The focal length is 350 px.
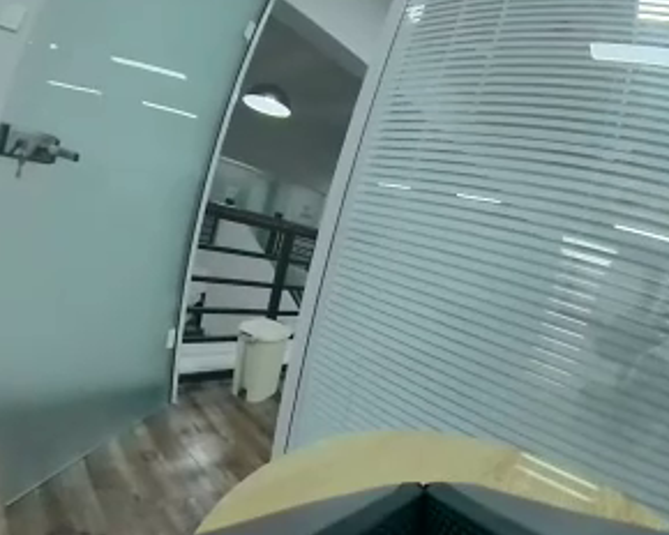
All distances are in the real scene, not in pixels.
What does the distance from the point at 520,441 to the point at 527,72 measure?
721mm

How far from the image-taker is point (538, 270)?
21.18 inches

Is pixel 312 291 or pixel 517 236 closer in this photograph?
pixel 517 236

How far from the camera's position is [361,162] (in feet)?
2.714

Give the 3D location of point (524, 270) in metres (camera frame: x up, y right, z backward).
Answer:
(-0.002, 0.335, -0.556)

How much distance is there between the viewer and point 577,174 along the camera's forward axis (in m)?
0.508

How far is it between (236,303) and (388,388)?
5.018 ft

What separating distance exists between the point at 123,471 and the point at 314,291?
1079 millimetres

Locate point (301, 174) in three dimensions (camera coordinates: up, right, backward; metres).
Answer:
(0.741, -0.273, -2.783)

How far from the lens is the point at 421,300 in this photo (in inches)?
27.05

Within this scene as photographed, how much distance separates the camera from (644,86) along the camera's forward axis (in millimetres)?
431

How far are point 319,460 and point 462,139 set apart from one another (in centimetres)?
63.6

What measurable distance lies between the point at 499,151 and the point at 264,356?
1.479 metres

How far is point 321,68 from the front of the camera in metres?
2.387

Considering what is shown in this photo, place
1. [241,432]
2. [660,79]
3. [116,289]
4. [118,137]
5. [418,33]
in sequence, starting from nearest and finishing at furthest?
[660,79] → [418,33] → [118,137] → [116,289] → [241,432]

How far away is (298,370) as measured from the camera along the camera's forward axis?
34.68 inches

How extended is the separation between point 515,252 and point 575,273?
11.4 centimetres

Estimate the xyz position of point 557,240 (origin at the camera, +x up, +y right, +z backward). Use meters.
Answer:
(0.053, 0.380, -0.522)

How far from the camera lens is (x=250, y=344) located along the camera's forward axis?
172.2 centimetres

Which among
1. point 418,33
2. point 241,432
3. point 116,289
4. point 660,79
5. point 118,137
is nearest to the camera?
point 660,79

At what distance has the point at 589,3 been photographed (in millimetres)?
503

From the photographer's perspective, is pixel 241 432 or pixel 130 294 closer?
pixel 130 294

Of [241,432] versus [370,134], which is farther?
[241,432]
